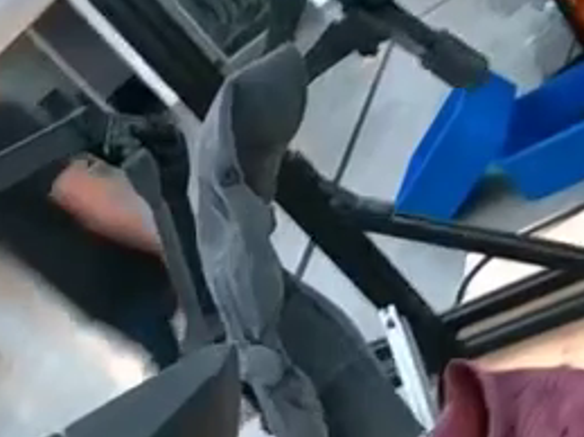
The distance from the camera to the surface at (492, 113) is 8.3 feet.
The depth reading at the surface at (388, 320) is 2.4 feet.
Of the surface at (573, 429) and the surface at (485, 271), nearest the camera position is the surface at (573, 429).
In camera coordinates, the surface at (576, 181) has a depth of 7.5 feet.
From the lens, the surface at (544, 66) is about 9.0 feet away.
